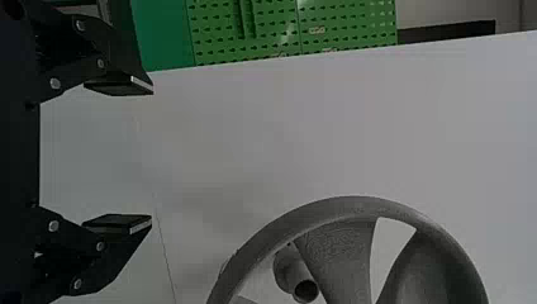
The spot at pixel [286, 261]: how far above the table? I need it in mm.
73 mm.
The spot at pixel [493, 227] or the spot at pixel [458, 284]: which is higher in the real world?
The spot at pixel [458, 284].
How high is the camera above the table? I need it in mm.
431 mm.
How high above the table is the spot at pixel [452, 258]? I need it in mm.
209 mm.
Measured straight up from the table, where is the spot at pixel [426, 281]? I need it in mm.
194 mm.
